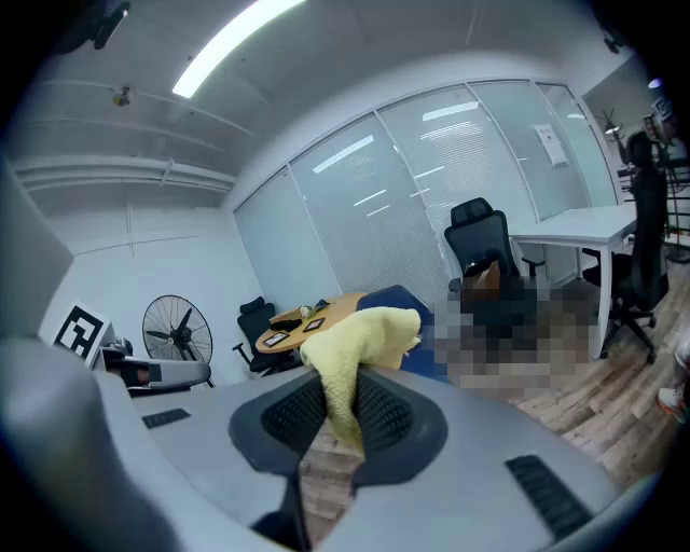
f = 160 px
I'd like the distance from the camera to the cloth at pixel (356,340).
0.10 meters.

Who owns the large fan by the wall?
I can't tell from the photo who owns the fan.

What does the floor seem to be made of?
It seems to be made of wood or wood-look planks.

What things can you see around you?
A yellow cloth, office chairs, a fan, tables, glass panels, ceiling lights and a printed black-and-white marker.

